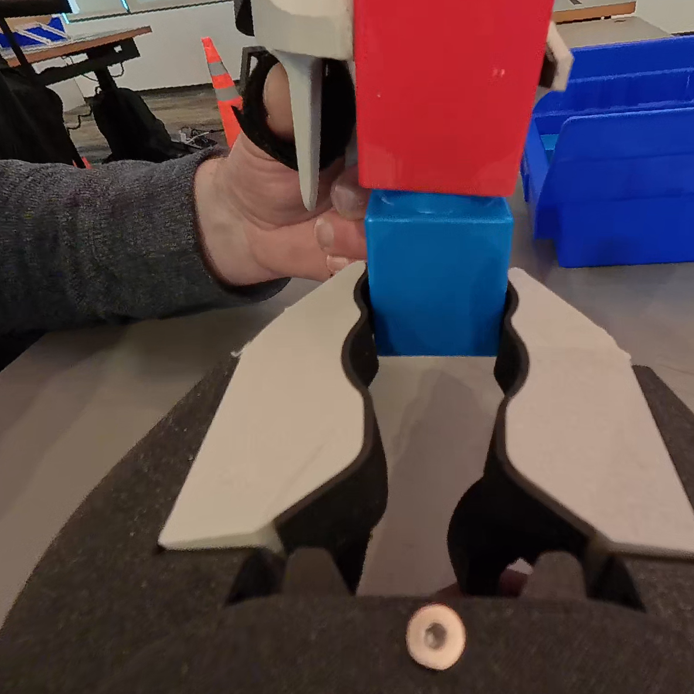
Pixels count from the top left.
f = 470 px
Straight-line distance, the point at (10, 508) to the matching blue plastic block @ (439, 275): 9.6 inches.
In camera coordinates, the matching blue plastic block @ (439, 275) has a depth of 4.1 inches.
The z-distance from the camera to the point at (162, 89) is 203.7 inches.
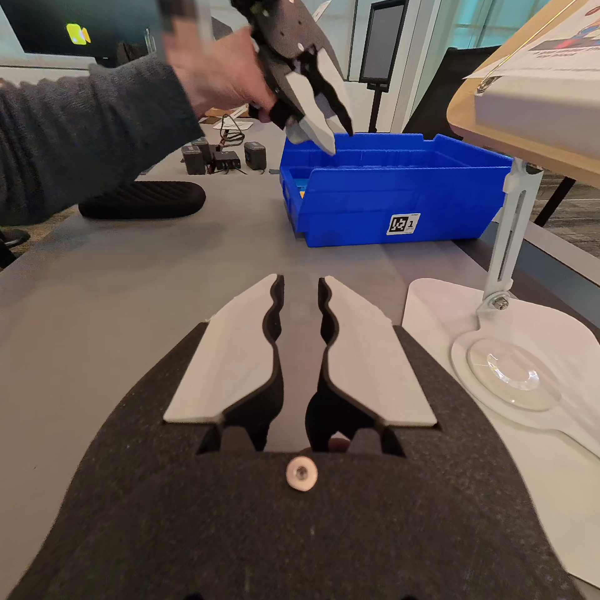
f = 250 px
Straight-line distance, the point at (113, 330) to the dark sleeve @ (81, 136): 8.8 inches.
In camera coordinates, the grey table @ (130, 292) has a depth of 10.6 inches.
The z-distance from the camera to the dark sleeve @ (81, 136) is 10.9 inches.
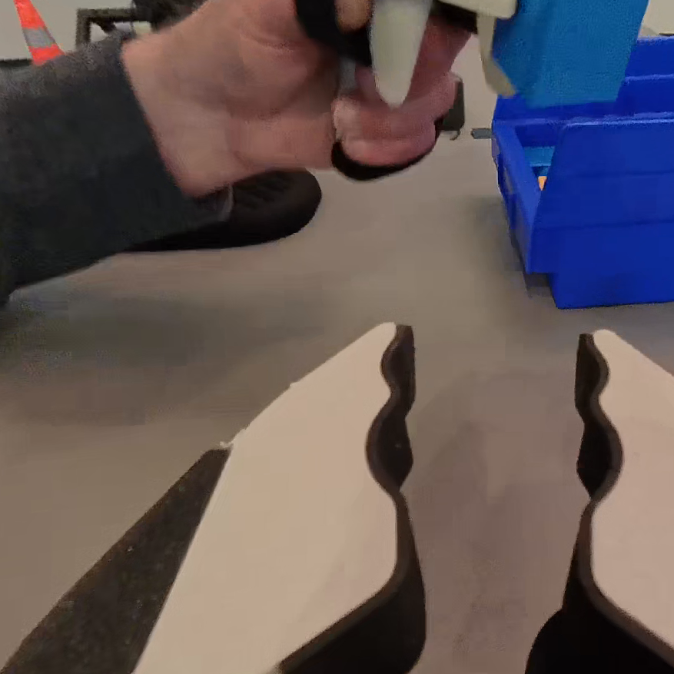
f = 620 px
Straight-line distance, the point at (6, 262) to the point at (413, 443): 8.8 inches.
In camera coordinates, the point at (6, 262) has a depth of 14.0 inches.
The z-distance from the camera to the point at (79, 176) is 13.0 inches.
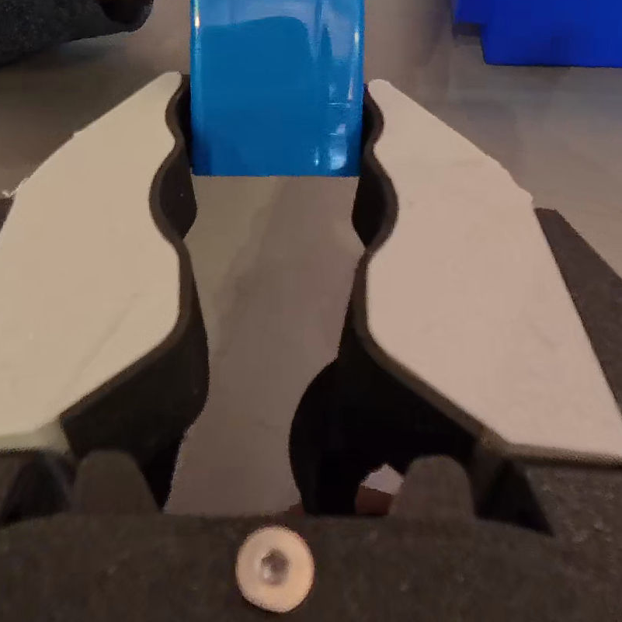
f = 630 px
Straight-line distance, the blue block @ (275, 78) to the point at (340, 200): 5.7 inches.
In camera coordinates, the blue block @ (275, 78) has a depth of 4.1 inches.
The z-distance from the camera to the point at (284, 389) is 8.0 inches.
